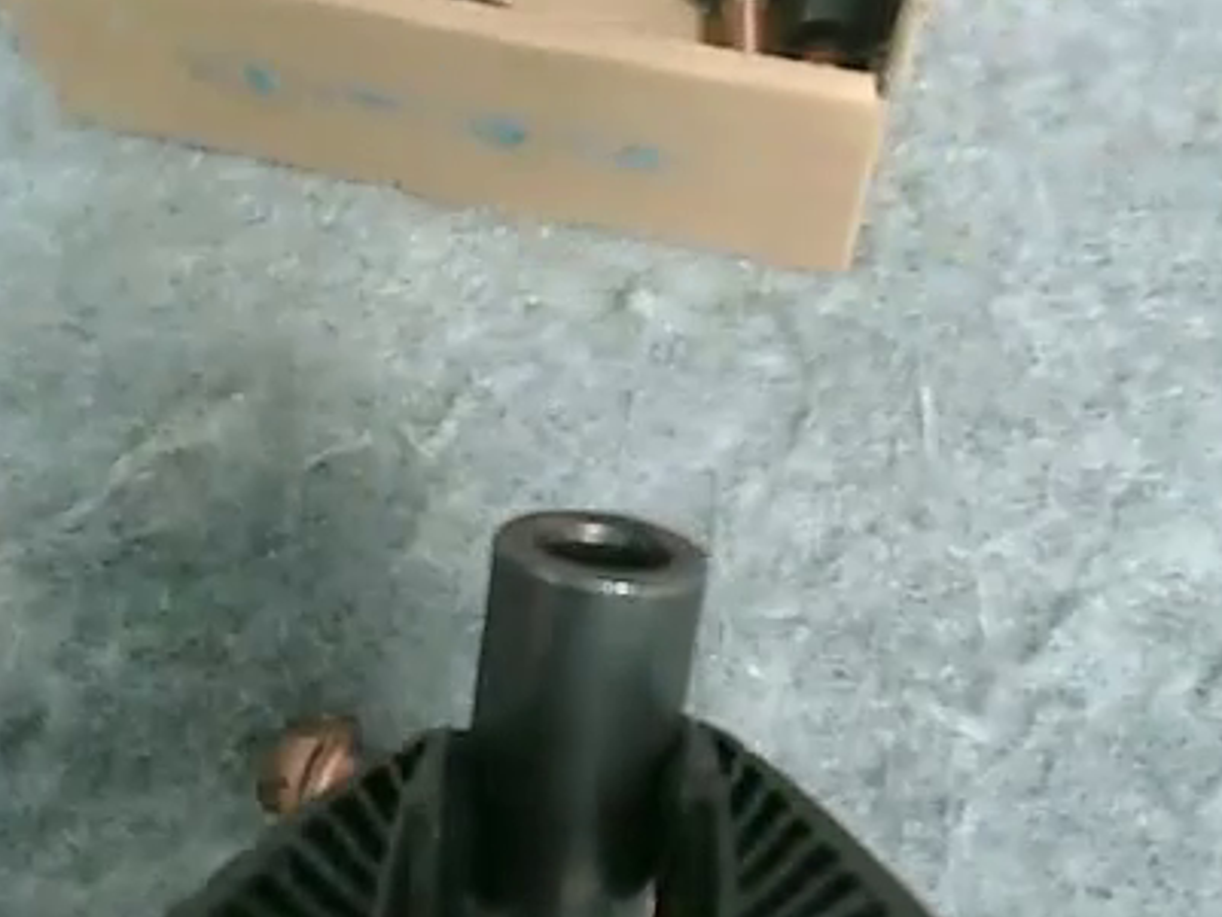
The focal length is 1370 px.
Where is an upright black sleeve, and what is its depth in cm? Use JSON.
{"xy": [589, 662], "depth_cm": 12.0}
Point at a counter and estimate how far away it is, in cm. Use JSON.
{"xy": [1208, 543], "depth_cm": 22.5}
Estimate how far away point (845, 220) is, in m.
0.230
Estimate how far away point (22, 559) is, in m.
0.237
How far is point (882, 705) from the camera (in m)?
0.219
